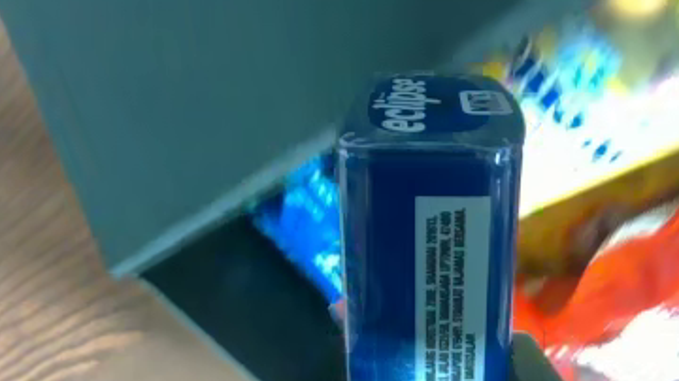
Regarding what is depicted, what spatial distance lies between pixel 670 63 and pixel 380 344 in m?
0.108

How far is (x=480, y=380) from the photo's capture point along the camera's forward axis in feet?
0.232

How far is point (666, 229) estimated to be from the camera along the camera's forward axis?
0.159 meters

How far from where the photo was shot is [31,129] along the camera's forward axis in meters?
0.309

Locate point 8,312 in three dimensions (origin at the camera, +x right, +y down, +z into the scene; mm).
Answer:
(-207, 76, 420)

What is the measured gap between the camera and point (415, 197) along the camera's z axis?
6.3cm

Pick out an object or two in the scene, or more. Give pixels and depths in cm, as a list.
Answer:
- upright blue gum pack (427, 295): 6.7 cm

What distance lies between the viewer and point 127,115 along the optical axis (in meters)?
0.195

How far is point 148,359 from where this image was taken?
40.2cm

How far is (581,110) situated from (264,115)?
3.24 inches

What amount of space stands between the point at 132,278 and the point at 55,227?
0.516 feet

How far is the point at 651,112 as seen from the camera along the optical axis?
142 mm

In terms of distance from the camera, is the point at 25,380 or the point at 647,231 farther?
the point at 25,380

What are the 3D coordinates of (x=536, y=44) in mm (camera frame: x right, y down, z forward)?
(49, -36, 145)

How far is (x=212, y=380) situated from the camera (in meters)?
0.394

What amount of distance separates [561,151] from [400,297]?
10.5cm

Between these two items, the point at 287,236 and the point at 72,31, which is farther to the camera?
the point at 287,236

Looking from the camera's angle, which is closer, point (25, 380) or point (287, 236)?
point (287, 236)
